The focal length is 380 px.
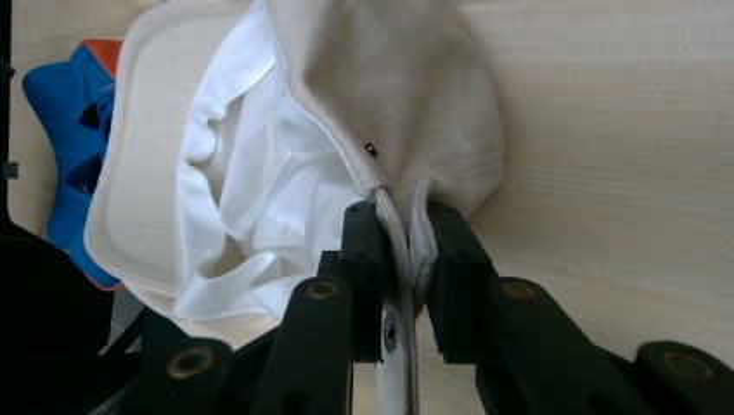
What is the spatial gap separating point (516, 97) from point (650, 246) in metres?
0.076

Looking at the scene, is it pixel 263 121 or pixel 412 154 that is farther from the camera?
pixel 263 121

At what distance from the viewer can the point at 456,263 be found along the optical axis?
7.4cm

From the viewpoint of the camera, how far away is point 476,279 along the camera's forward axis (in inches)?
2.94

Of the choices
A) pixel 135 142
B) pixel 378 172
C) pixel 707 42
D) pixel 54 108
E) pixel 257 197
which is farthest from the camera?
pixel 54 108

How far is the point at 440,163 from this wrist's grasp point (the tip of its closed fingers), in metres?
0.028

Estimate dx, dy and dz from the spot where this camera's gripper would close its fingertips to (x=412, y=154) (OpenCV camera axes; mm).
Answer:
(6, -23, 6)

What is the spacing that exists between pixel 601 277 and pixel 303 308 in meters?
0.130

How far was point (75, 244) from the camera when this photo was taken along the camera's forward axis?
0.969ft

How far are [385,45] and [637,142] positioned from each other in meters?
0.100

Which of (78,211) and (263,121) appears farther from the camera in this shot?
(78,211)

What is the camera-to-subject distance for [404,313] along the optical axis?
8.5 centimetres

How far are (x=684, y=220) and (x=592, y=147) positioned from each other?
0.039m

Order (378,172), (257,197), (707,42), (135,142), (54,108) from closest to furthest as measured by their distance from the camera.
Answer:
(378,172), (707,42), (257,197), (135,142), (54,108)

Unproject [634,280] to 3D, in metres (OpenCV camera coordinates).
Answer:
(0.101, 0.028, 0.140)

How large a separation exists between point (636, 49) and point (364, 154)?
116mm

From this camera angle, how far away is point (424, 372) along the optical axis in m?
0.185

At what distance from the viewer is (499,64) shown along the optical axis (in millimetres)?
162

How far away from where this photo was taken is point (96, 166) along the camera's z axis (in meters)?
0.335

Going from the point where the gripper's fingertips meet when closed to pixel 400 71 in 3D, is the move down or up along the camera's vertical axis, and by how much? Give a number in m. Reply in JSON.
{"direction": "up", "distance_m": 0.050}

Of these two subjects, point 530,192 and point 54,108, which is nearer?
point 530,192

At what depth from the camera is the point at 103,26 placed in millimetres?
341

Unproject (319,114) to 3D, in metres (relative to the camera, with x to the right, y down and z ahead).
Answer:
(-0.013, -0.025, 0.101)

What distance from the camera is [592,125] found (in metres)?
0.145

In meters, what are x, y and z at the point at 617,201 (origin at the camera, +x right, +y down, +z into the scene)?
(0.095, -0.002, 0.142)

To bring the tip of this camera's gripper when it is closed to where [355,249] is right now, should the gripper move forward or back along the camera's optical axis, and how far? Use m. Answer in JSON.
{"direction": "back", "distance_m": 0.033}

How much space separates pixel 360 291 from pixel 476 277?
0.076 feet
